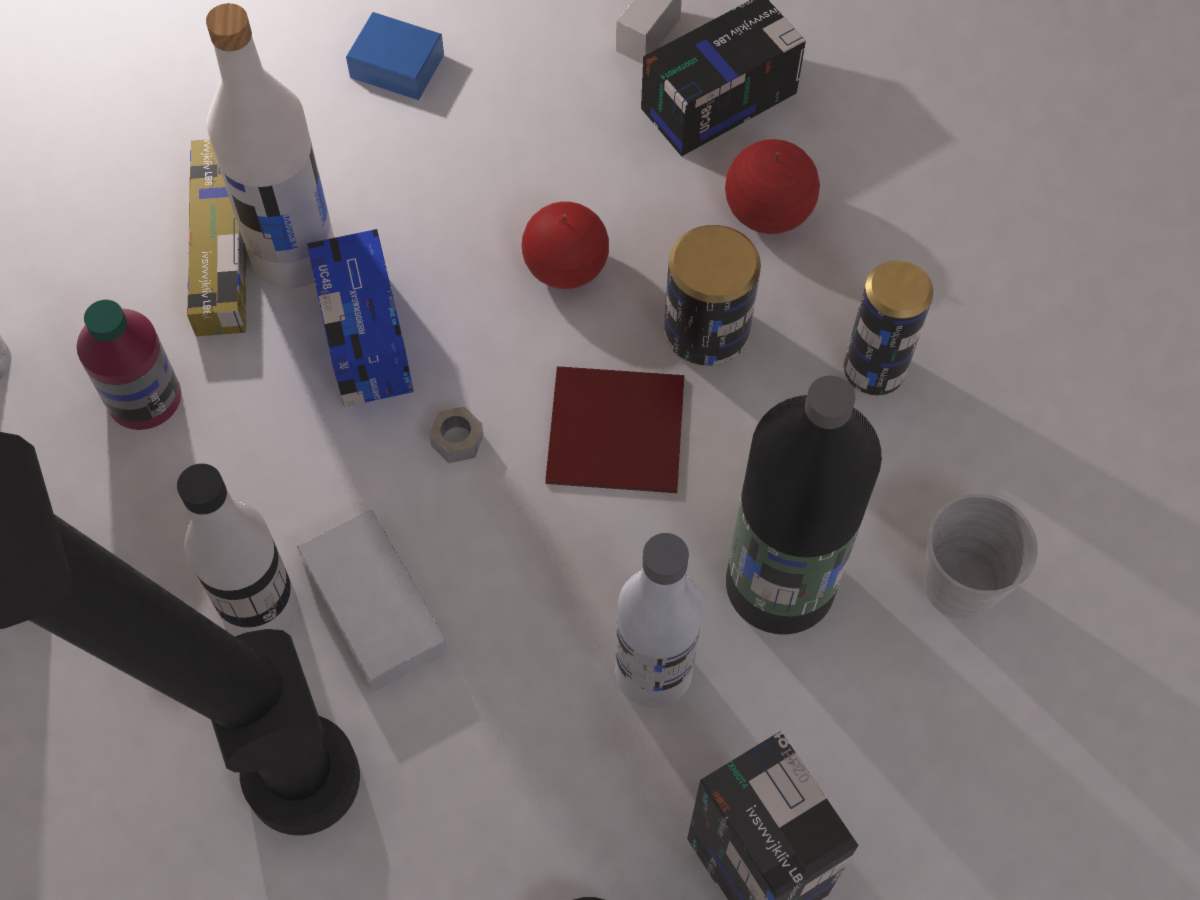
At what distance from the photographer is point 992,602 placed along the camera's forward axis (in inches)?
49.85

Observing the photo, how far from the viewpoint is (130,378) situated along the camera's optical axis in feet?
4.309

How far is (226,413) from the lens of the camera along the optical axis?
1394mm

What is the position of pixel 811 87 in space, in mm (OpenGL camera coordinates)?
(197, 337, -1551)

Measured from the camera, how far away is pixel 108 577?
33.05 inches

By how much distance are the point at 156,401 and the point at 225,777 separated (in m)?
0.315

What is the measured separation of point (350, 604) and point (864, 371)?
18.03 inches

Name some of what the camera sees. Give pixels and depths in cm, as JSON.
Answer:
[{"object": "box", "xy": [213, 250], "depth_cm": 142.4}]

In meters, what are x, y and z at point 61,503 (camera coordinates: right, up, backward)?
(-0.438, -0.044, -1.356)

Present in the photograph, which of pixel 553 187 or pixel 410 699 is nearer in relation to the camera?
pixel 410 699

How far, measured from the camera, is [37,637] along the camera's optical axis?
1.304 meters

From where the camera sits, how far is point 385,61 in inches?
59.92

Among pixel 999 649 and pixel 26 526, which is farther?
pixel 999 649

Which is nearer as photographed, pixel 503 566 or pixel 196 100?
pixel 503 566

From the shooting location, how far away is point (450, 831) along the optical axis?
123.7 centimetres

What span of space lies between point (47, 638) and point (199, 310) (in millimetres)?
296

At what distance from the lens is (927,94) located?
154.8 cm

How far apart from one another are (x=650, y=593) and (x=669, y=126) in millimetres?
547
